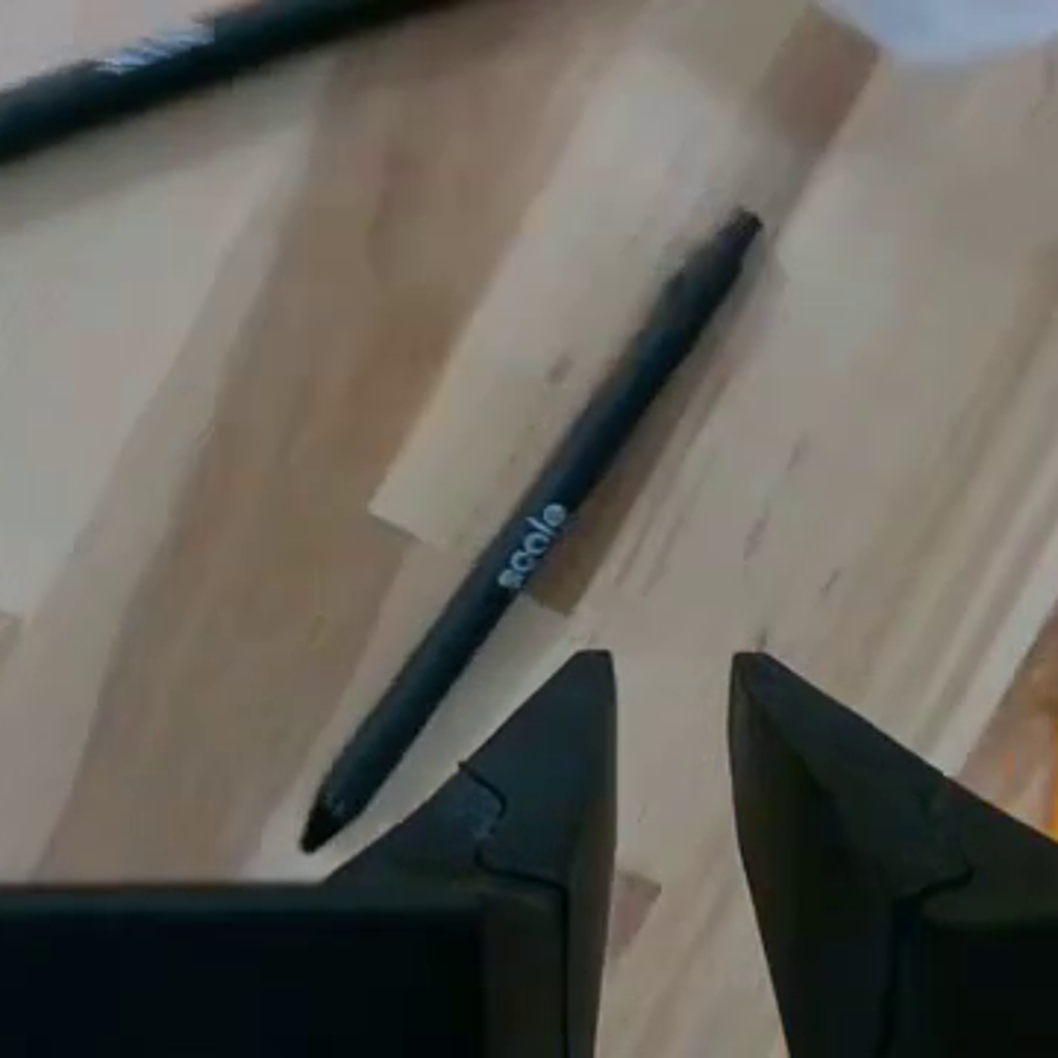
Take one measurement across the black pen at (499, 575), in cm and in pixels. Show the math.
Actual size ≈ 14.8 cm
Edge pixels: (307, 851), (751, 214)
Apparent size = √((751 − 307)² + (851 − 214)²) = 776 px
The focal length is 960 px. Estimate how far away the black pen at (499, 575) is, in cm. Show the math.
Distance from the camera = focal length × actual size ÷ apparent size = 960 × 14.8 ÷ 776 = 18.3 cm
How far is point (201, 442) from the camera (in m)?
0.176
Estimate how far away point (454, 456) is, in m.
0.182
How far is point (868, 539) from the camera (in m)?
0.193
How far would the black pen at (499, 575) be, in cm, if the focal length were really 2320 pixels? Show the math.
Distance from the camera = focal length × actual size ÷ apparent size = 2320 × 14.8 ÷ 776 = 44.2 cm
